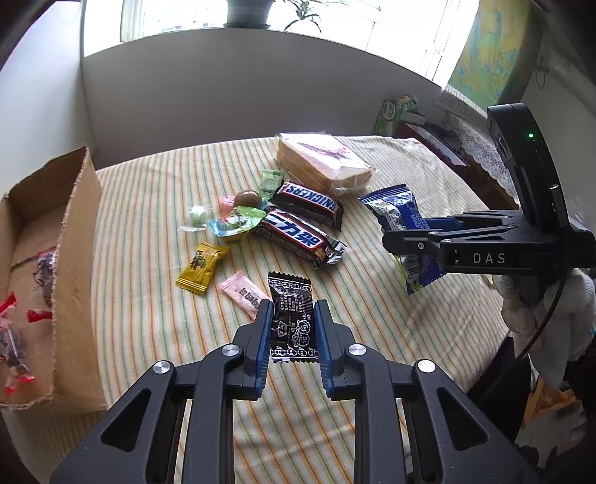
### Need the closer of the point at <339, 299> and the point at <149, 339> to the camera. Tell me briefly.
The point at <149, 339> is closest.

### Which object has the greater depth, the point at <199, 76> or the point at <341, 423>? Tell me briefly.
The point at <199, 76> is further.

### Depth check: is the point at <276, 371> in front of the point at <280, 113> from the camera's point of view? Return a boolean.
true

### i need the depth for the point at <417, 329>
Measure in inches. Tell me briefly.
Depth: 6.8 inches.

